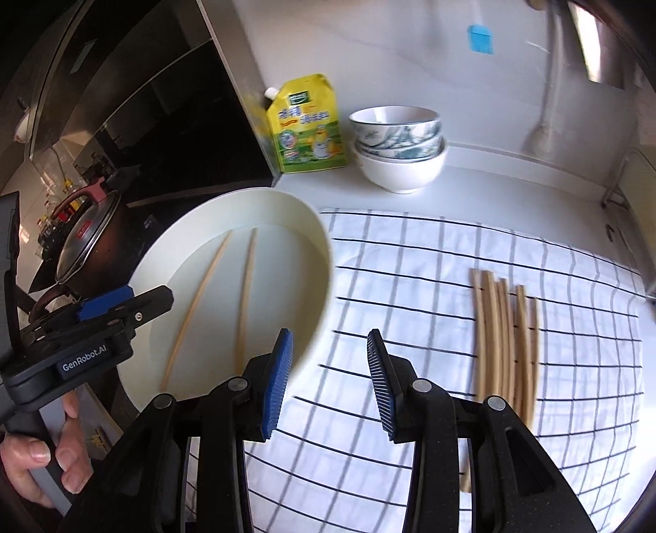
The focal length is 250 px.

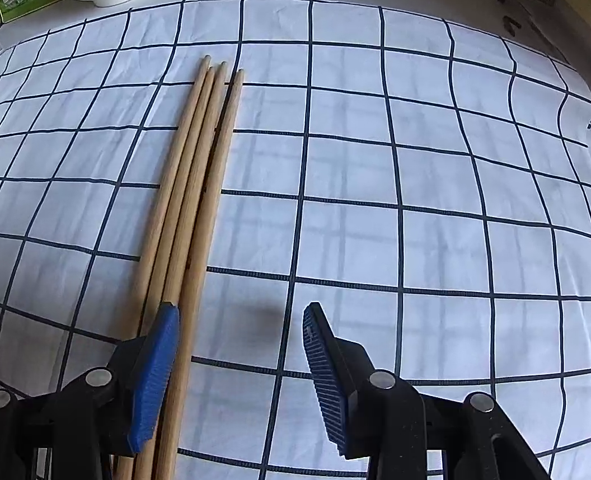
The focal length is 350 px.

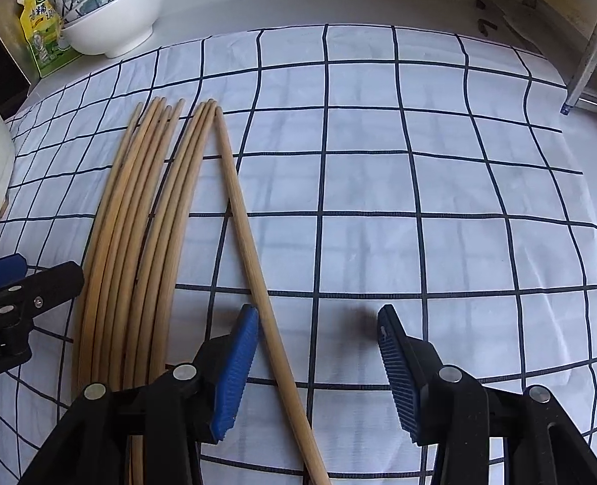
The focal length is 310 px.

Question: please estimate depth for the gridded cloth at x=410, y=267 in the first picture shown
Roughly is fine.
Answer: Relative to the camera, the gridded cloth at x=410, y=267 in the first picture shown sits at a depth of 0.28 metres.

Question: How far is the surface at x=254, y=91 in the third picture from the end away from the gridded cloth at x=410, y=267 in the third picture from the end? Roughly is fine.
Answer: The vector from the surface at x=254, y=91 in the third picture from the end to the gridded cloth at x=410, y=267 in the third picture from the end has a length of 0.37 metres.

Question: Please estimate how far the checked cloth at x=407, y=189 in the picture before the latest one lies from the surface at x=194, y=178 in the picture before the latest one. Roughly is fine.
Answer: The direct distance between the checked cloth at x=407, y=189 in the picture before the latest one and the surface at x=194, y=178 in the picture before the latest one works out to 0.10 metres.

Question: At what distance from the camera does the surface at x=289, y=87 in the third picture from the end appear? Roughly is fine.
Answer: The surface at x=289, y=87 in the third picture from the end sits 0.33 metres from the camera.

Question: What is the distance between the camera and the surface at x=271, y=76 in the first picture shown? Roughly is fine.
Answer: The distance from the camera to the surface at x=271, y=76 in the first picture shown is 0.32 metres.

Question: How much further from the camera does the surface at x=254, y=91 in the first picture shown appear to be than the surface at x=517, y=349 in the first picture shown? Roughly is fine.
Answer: The surface at x=254, y=91 in the first picture shown is more remote from the camera than the surface at x=517, y=349 in the first picture shown by 0.12 metres.

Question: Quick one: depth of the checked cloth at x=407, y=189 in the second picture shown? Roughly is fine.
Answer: The z-distance from the camera to the checked cloth at x=407, y=189 in the second picture shown is 0.16 metres.

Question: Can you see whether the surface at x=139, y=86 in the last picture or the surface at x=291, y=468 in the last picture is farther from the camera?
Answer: Ranking the surface at x=139, y=86 in the last picture and the surface at x=291, y=468 in the last picture by depth, the farther comes out as the surface at x=139, y=86 in the last picture.

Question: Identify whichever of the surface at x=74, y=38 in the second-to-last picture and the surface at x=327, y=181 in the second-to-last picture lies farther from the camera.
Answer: Between the surface at x=327, y=181 in the second-to-last picture and the surface at x=74, y=38 in the second-to-last picture, the one that lies farther from the camera is the surface at x=74, y=38 in the second-to-last picture.

